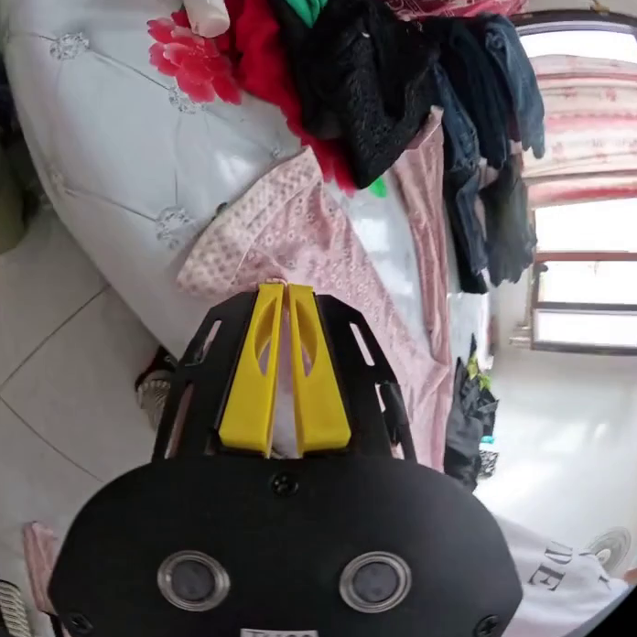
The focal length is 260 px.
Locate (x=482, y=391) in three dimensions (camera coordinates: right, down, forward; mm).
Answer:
(880, 408, 1214)

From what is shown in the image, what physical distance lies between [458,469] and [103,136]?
1306 millimetres

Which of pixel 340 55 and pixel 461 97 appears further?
pixel 461 97

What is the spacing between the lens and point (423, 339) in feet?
1.952

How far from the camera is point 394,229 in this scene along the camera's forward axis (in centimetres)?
44.5

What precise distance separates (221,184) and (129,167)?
0.259 feet

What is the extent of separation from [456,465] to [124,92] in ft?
4.336

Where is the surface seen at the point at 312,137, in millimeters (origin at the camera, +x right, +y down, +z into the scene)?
(-3, -221, 266)

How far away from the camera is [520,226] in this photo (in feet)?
1.976

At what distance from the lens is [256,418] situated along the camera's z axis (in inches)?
2.66

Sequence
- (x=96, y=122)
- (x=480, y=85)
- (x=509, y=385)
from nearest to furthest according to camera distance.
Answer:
(x=96, y=122)
(x=480, y=85)
(x=509, y=385)

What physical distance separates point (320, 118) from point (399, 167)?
281 millimetres

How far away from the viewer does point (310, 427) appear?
2.68 inches

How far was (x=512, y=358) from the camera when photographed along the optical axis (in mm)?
2356

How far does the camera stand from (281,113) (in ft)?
0.747

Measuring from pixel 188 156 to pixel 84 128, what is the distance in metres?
0.087

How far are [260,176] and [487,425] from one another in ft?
4.698

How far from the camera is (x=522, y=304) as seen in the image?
214.3cm

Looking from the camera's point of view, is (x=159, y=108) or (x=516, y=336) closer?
(x=159, y=108)

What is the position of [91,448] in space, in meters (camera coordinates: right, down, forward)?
(-0.836, 0.538, 0.670)

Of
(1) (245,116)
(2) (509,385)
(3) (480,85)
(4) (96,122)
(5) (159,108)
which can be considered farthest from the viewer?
(2) (509,385)

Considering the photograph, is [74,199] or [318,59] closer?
[74,199]

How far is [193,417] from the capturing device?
6.5 cm
